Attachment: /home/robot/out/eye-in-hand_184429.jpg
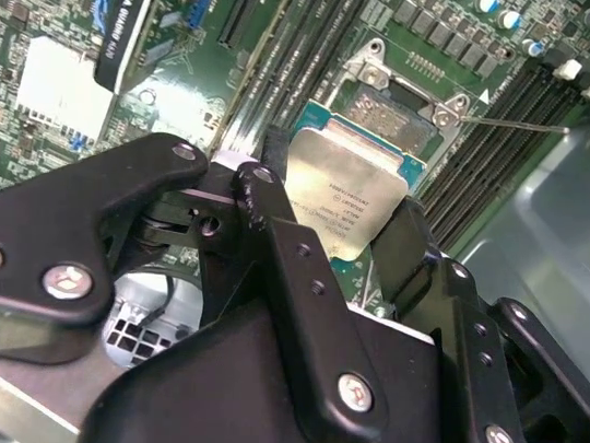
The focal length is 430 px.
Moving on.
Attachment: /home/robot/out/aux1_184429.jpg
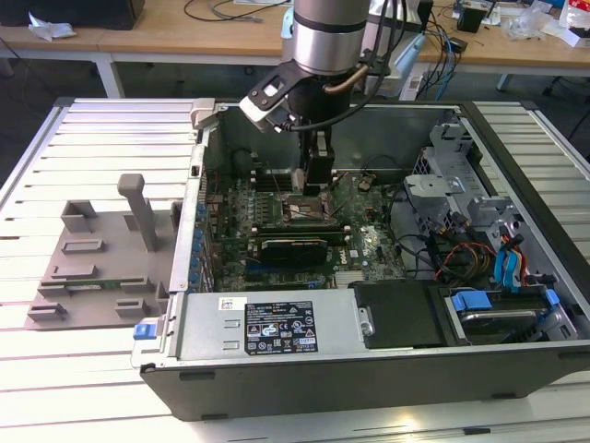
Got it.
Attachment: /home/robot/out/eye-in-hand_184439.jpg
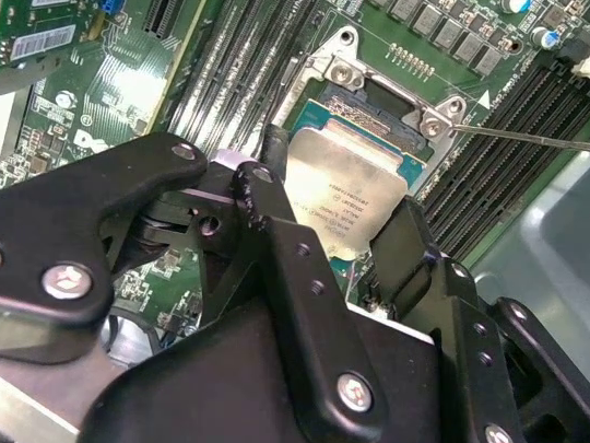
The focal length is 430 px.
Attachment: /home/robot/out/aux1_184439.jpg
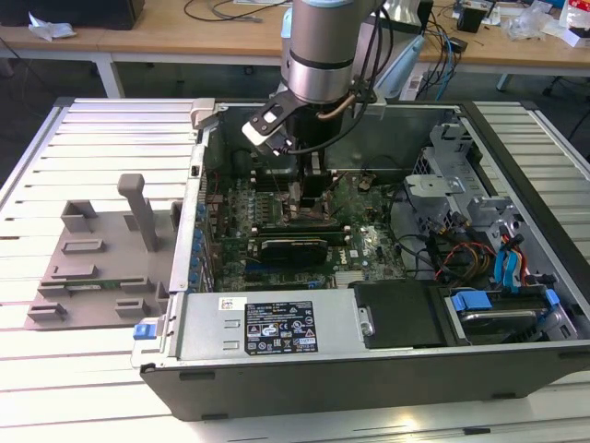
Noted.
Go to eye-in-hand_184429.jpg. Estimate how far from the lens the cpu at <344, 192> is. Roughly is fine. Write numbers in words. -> fourteen centimetres
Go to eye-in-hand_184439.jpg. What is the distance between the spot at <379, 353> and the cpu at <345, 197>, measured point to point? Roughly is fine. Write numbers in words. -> seven centimetres
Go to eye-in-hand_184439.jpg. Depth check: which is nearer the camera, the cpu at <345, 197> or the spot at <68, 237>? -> the spot at <68, 237>
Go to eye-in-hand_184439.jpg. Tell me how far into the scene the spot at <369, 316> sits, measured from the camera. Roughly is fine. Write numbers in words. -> nine centimetres
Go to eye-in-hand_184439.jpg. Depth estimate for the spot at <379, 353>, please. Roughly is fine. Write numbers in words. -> eight centimetres
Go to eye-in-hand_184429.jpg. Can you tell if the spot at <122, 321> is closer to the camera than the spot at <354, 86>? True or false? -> false
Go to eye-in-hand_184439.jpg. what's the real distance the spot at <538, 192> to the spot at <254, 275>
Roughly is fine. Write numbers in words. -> seventeen centimetres
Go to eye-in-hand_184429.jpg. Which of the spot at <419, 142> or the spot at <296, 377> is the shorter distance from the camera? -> the spot at <296, 377>
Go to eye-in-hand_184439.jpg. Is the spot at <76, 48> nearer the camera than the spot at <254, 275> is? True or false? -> false
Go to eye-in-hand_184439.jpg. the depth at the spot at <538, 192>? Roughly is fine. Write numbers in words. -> twenty-one centimetres
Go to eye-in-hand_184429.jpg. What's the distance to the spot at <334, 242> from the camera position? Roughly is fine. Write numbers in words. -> fifteen centimetres
